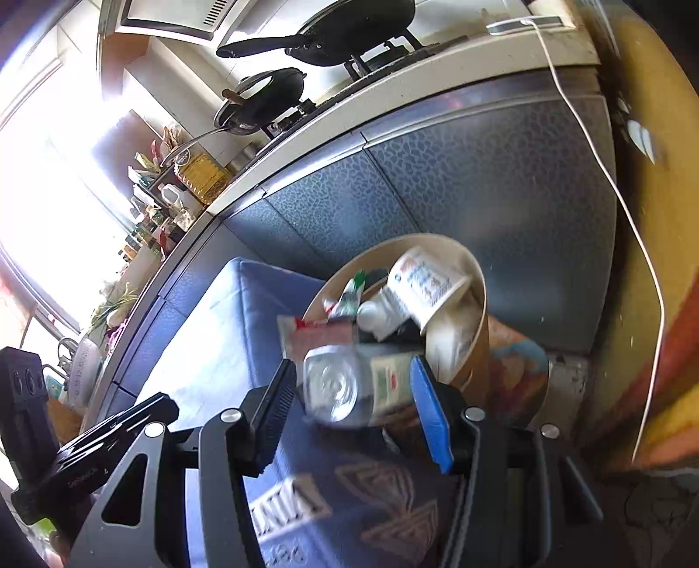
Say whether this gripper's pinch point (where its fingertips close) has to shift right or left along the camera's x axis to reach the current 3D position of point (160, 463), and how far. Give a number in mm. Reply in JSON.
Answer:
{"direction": "left", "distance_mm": 55}

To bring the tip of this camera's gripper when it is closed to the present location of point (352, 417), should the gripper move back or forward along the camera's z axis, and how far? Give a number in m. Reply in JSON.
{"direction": "forward", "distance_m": 0.043}

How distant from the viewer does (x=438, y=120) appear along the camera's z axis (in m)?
0.280

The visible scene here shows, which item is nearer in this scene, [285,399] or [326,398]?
[285,399]

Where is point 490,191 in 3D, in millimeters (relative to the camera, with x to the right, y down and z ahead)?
(202, -157, 332)

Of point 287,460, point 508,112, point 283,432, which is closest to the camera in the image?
point 287,460

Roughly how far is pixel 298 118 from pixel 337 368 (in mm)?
813

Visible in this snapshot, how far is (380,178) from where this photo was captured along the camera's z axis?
0.424 metres

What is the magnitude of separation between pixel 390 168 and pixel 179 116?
4.046 feet

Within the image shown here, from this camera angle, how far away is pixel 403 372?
0.603ft

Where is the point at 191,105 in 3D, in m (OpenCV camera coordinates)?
(-0.804, -0.966, 0.897)

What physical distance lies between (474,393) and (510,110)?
12.56 inches

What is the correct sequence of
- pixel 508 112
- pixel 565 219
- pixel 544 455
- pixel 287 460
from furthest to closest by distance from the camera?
pixel 565 219
pixel 508 112
pixel 287 460
pixel 544 455

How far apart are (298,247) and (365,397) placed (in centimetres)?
69.3

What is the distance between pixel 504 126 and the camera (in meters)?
0.236

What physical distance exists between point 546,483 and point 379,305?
0.725 ft

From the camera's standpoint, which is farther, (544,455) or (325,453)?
(325,453)

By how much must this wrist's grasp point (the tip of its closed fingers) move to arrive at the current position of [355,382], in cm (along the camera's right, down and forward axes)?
(0.1, 2.0, 4.6)

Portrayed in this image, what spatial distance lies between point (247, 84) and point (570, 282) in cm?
86.5

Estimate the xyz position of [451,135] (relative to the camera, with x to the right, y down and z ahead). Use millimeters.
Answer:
(132, -215, 289)

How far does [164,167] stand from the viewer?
97.6cm

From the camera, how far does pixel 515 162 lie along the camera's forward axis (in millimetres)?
269

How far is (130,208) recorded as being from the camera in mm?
1051

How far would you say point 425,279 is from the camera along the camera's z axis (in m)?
0.218

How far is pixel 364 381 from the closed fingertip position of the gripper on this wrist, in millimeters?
49

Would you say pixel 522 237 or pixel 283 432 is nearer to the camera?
pixel 283 432

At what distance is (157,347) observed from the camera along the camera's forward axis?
0.775 m
